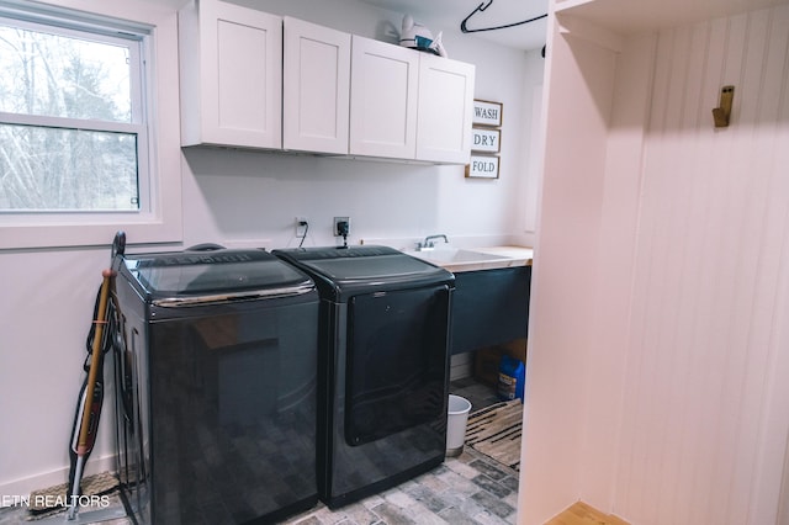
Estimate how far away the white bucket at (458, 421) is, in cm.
250.4
